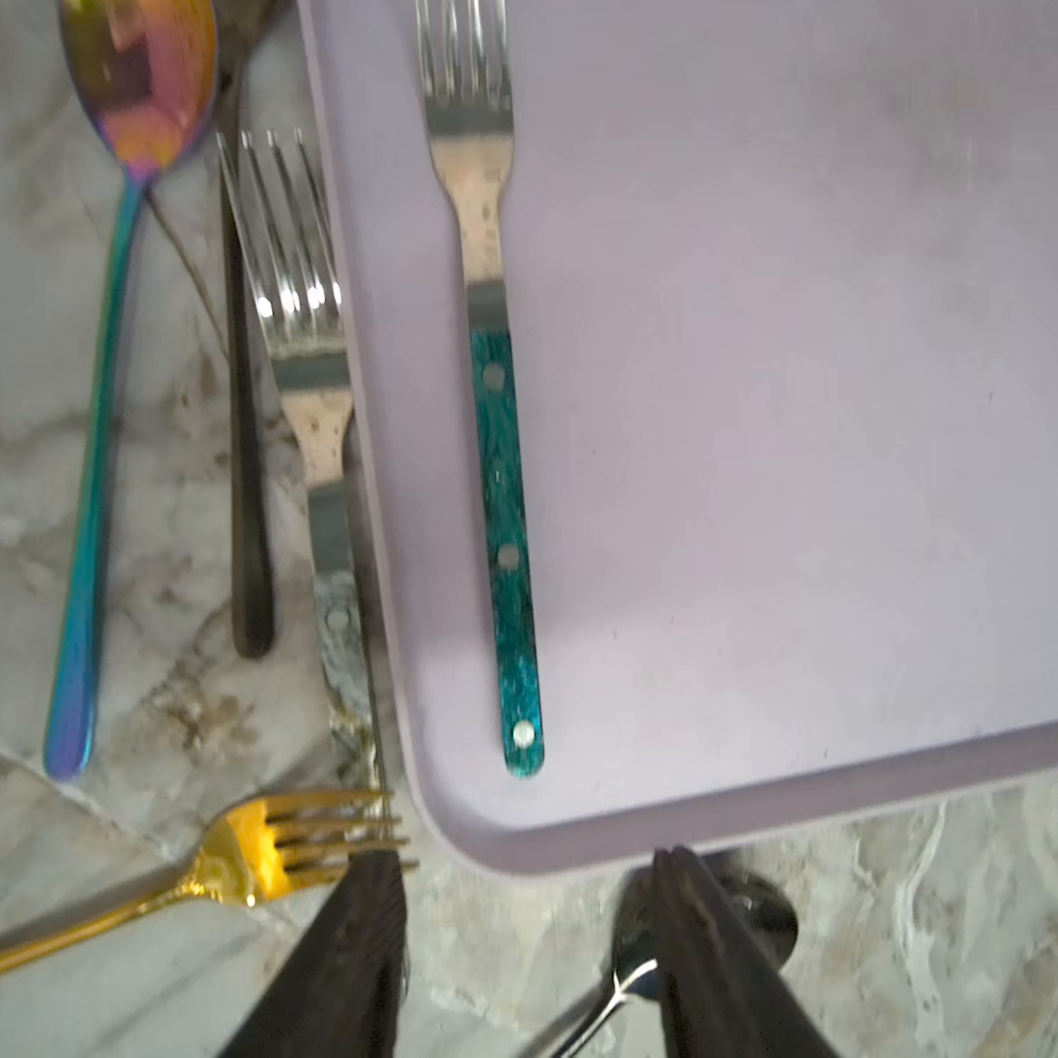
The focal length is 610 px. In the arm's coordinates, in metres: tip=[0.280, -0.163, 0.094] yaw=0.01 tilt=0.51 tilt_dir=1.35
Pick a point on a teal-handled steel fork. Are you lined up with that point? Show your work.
Teal-handled steel fork: pixel (464, 68)
Going straight down, the gripper lands at: (502, 732)
Offset right in the image ≈ -0.010 m
Offset up in the image ≈ 0.175 m
Image right, in the arm's axes = (cos(yaw), sin(yaw)) = (cos(0.01), sin(0.01)) = (1.000, 0.010)
Image up, in the arm's axes = (-sin(yaw), cos(yaw)) = (-0.010, 1.000)
Move = offset right × image right + offset up × image up = -0.010 × (1.000, 0.010) + 0.175 × (-0.010, 1.000) = (-0.012, 0.175) m
New position = tip + move = (0.280, -0.163) + (-0.012, 0.175) = (0.268, 0.012) m
Length of the move = √((-0.012)² + 0.175²) = 0.175 m
Lined up (within 0.02 m)? 0.175 ≥ 0.02, so no
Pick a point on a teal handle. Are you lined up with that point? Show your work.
Teal handle: pixel (487, 303)
Going straight down, the gripper lands at: (502, 732)
Offset right in the image ≈ -0.004 m
Offset up in the image ≈ 0.112 m
Image right, in the arm's axes = (cos(yaw), sin(yaw)) = (cos(0.01), sin(0.01)) = (1.000, 0.010)
Image up, in the arm's axes = (-sin(yaw), cos(yaw)) = (-0.010, 1.000)
Move = offset right × image right + offset up × image up = -0.004 × (1.000, 0.010) + 0.112 × (-0.010, 1.000) = (-0.005, 0.112) m
New position = tip + move = (0.280, -0.163) + (-0.005, 0.112) = (0.275, -0.051) m
Length of the move = √((-0.005)² + 0.112²) = 0.112 m
Lined up (within 0.02 m)? 0.112 ≥ 0.02, so no
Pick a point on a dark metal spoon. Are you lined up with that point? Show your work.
Dark metal spoon: pixel (761, 904)
Going straight down, the gripper lands at: (502, 732)
Offset right in the image ≈ 0.077 m
Offset up in the image ≈ -0.052 m
Image right, in the arm's axes = (cos(yaw), sin(yaw)) = (cos(0.01), sin(0.01)) = (1.000, 0.010)
Image up, in the arm's axes = (-sin(yaw), cos(yaw)) = (-0.010, 1.000)
Move = offset right × image right + offset up × image up = 0.077 × (1.000, 0.010) + (-0.052) × (-0.010, 1.000) = (0.078, -0.051) m
New position = tip + move = (0.280, -0.163) + (0.078, -0.051) = (0.358, -0.214) m
Length of the move = √(0.078² + (-0.051)²) = 0.093 m
Lined up (within 0.02 m)? 0.093 ≥ 0.02, so no
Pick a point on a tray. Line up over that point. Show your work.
Tray: pixel (961, 251)
Going straight down, the gripper lands at: (502, 732)
Offset right in the image ≈ 0.143 m
Offset up in the image ≈ 0.134 m
Image right, in the arm's axes = (cos(yaw), sin(yaw)) = (cos(0.01), sin(0.01)) = (1.000, 0.010)
Image up, in the arm's axes = (-sin(yaw), cos(yaw)) = (-0.010, 1.000)
Move = offset right × image right + offset up × image up = 0.143 × (1.000, 0.010) + 0.134 × (-0.010, 1.000) = (0.142, 0.135) m
New position = tip + move = (0.280, -0.163) + (0.142, 0.135) = (0.422, -0.028) m
Length of the move = √(0.142² + 0.135²) = 0.196 m
Already lined up (within 0.02 m)? 0.196 ≥ 0.02, so no
